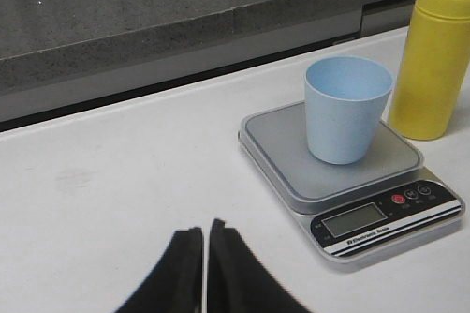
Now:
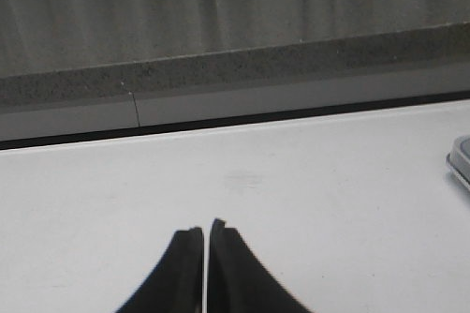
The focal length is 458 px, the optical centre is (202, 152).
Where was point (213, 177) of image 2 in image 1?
[45, 181]
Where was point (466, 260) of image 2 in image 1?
[253, 223]
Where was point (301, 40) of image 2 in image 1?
[108, 33]
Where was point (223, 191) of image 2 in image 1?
[56, 195]
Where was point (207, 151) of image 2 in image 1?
[34, 152]
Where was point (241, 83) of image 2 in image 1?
[56, 79]
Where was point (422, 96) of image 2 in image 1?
[221, 68]
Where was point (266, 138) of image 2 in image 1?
[91, 129]
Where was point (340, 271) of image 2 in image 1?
hidden
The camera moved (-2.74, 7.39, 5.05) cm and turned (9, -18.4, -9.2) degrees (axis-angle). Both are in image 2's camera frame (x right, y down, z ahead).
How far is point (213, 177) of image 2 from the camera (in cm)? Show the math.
Same point in image 1: (45, 181)
Lens distortion: small
Corrected for the turn = (45, 181) rotated by (-9, 18.4, 9.2) degrees = (188, 238)
Parallax in y = 238 - 177 = 61 px
Pixels from centre = 238 - 152 = 86 px
Depth = (focal length × move down - pixels from centre × move ahead) / parallax = (458 × 7.39 - 86 × 5.05) / 61 = (3384.62 - 434.3) / 61 = 2950.32 / 61 = 48.4 cm
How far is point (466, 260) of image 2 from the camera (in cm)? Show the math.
Same point in image 1: (253, 223)
Lens distortion: small
Corrected for the turn = (253, 223) rotated by (-9, 18.4, 9.2) degrees = (398, 331)
Parallax in y = 331 - 260 = 71 px
Pixels from centre = 331 - 152 = 179 px
Depth = (focal length × move down - pixels from centre × move ahead) / parallax = (458 × 7.39 - 179 × 5.05) / 71 = (3384.62 - 903.95) / 71 = 2480.67 / 71 = 34.9 cm
